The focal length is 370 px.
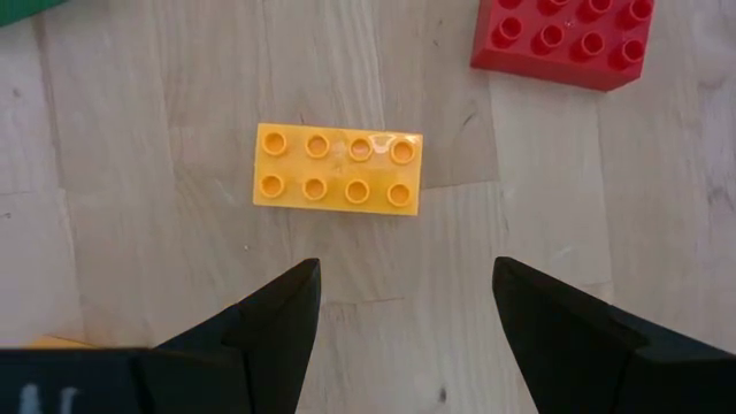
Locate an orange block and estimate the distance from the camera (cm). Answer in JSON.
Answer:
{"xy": [337, 170], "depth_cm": 13.9}

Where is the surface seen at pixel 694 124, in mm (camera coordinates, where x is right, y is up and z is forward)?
(146, 38, 164)

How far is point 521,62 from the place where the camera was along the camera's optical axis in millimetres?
150

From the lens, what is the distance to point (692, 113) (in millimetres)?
164

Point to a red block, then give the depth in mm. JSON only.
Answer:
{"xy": [565, 41], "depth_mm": 143}

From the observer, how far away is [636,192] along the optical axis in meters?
0.16

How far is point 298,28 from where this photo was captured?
158 millimetres

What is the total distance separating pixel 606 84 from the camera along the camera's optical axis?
15.5cm

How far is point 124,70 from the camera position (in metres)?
0.16

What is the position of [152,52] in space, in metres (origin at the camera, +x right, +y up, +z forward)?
(-0.092, 0.067, 0.156)

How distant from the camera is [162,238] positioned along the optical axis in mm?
158

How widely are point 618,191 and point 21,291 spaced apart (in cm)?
26.3

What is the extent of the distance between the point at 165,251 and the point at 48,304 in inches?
2.14

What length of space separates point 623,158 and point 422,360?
127mm

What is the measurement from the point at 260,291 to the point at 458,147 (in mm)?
111

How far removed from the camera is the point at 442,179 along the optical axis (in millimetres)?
161
